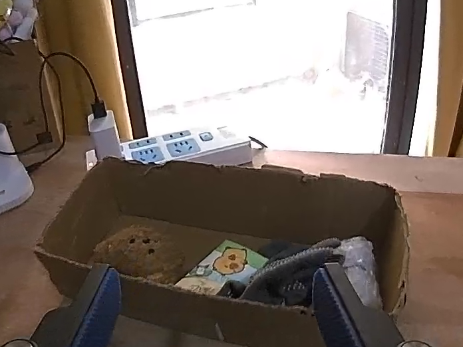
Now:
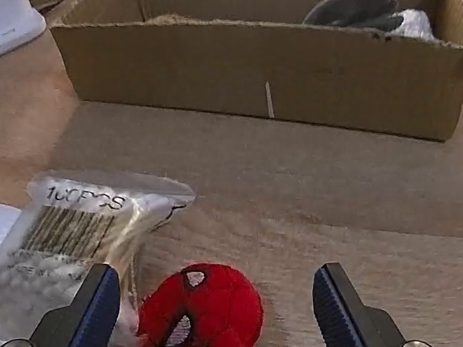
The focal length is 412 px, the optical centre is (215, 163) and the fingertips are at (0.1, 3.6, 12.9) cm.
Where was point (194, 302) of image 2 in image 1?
out of view
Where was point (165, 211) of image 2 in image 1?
out of view
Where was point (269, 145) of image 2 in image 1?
out of view
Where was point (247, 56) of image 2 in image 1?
[197, 308]
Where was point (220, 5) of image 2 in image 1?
[187, 208]
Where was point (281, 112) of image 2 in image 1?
[229, 339]
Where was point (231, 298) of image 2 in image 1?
out of view
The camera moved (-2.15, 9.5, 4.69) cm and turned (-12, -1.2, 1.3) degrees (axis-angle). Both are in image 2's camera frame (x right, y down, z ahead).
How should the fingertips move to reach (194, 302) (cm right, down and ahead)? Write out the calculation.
Same point in image 1: out of view, so can't triangulate
Estimated depth ≈ 13.6 cm
Right of the camera ≈ -0.7 cm
Down from the camera ≈ 4.8 cm
From the fingertips = (right, down, depth) - fingertips = (-0.7, 4.8, 13.6) - (0.1, 3.6, 12.9) = (-0.8, 1.2, 0.7) cm
Would the fingertips close on that exact spot? maybe
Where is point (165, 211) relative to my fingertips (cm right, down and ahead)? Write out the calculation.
Same point in image 1: out of view, so can't triangulate
Estimated depth ≈ 18.3 cm
Right of the camera = (x - centre x) · depth / focal length = (165 - 215) · 18.3 / 412 = -2.2 cm
Down from the camera = (y - centre y) · depth / focal length = (211 - 163) · 18.3 / 412 = 2.1 cm
From the fingertips = (right, down, depth) - fingertips = (-2.2, 2.1, 18.3) - (0.1, 3.6, 12.9) = (-2.3, -1.5, 5.4) cm
Would the fingertips close on that exact spot? no
